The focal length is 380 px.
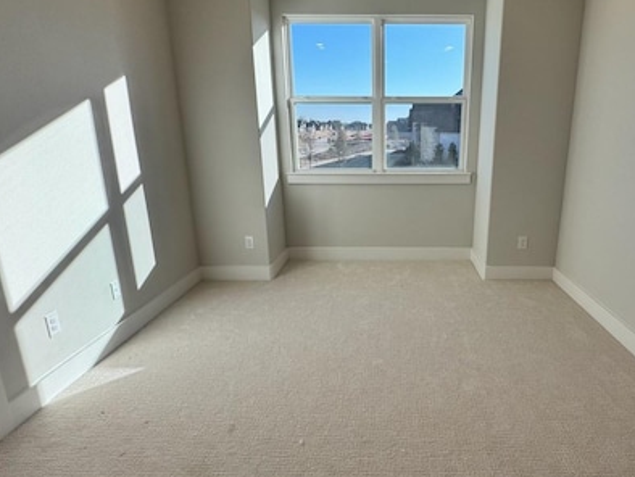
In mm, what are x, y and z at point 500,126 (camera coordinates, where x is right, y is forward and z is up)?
(1552, 2938, 930)

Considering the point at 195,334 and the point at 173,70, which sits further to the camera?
the point at 173,70

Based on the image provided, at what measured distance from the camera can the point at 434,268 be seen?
363 cm

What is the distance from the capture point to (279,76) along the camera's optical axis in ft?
12.2

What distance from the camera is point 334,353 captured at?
2355mm

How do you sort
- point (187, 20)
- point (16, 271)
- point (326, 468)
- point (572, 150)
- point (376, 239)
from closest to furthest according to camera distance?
point (326, 468) → point (16, 271) → point (572, 150) → point (187, 20) → point (376, 239)

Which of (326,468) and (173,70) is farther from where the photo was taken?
(173,70)

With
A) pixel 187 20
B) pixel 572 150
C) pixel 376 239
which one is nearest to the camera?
pixel 572 150

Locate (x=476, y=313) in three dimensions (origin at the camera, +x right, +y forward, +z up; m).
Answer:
(1.22, 2.66, -0.57)

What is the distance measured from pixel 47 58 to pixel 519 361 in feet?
9.87

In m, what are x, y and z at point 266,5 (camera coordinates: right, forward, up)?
(-0.37, 3.53, 2.03)

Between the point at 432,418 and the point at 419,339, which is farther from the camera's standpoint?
the point at 419,339

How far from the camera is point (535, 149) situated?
2912mm

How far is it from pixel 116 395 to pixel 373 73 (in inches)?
124

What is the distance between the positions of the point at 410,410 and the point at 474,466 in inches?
16.2

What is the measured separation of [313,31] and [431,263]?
8.14 feet

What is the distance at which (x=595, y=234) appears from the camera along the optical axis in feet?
8.01

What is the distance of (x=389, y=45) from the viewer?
139 inches

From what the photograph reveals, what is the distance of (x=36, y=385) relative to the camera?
2.19 meters

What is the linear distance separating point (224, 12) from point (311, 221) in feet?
6.25

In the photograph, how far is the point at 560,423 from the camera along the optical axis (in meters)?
1.56

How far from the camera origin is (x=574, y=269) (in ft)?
9.01

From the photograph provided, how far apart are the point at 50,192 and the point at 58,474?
1.33 m
